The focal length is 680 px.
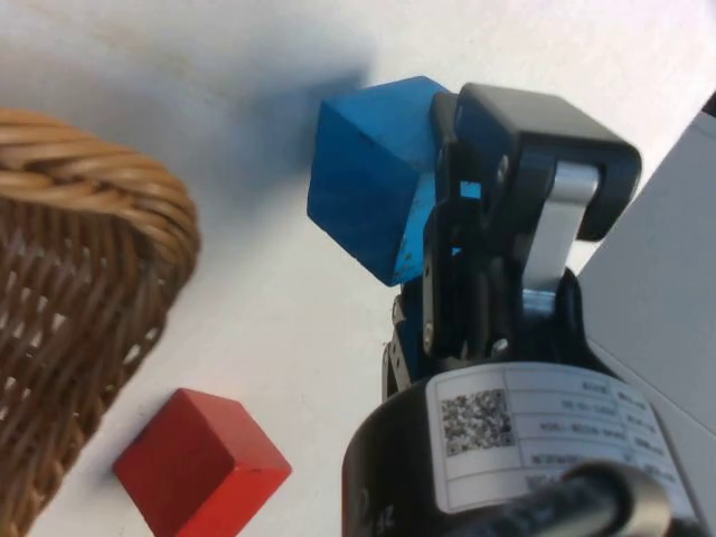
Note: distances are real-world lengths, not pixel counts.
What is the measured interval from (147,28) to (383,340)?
0.26m

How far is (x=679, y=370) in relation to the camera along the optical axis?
117.7 cm

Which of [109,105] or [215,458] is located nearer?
[109,105]

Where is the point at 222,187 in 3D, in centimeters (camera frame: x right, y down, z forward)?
(-5.1, -3.4, 25.1)

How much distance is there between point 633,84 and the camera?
43.7 centimetres

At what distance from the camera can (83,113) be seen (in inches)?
7.76

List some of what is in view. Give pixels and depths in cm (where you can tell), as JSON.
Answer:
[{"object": "red cube", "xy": [203, 461], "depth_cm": 29.4}, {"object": "blue cube", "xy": [369, 172]}]

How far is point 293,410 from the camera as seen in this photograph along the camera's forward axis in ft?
1.31

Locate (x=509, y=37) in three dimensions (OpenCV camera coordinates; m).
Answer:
(0.068, -0.111, 0.314)

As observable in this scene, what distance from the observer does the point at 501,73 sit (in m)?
0.33

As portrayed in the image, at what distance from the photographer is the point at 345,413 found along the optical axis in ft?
1.48

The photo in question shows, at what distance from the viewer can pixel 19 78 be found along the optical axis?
0.588 feet

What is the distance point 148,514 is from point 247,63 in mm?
195

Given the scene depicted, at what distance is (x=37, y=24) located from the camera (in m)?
0.17

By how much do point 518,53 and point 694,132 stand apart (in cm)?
95.8

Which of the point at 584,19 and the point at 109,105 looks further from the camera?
the point at 584,19

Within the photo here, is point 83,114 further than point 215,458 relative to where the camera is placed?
No
